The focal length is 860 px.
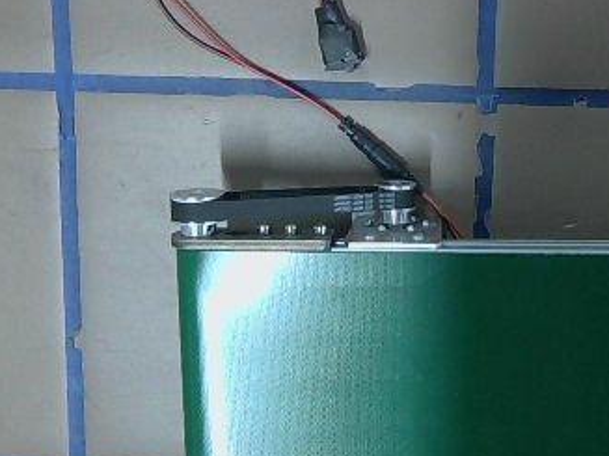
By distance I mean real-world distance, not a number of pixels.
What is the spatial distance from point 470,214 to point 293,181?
0.104m

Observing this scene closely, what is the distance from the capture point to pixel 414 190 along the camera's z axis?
0.455m

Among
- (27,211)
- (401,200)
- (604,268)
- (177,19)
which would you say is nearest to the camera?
(604,268)

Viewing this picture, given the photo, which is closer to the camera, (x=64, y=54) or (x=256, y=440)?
(x=256, y=440)

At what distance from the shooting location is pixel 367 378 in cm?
44.2

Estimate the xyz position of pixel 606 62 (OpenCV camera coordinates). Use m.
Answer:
(0.167, -0.092, 0.458)

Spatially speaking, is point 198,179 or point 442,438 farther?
point 198,179

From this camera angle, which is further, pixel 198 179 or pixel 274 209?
pixel 198 179

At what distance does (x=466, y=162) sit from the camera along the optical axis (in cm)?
48.3

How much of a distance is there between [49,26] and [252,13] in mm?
115

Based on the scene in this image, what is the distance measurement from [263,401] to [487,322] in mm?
121

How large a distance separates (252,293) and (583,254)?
16.6 centimetres

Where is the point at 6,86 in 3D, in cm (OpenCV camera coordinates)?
(-16.9, -8.1, 51.0)

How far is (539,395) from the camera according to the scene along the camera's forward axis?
431 millimetres

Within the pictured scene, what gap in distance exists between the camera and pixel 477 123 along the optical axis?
1.564 feet

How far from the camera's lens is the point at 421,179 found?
1.604ft

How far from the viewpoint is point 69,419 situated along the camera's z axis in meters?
0.556

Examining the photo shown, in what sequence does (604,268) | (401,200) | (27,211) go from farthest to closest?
(27,211) → (401,200) → (604,268)

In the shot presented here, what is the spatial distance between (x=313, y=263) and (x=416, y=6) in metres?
0.154

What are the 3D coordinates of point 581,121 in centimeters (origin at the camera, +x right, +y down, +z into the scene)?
(15.5, -5.9, 46.8)

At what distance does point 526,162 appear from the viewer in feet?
1.568

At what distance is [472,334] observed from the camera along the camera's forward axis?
0.429m

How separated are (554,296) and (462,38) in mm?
152
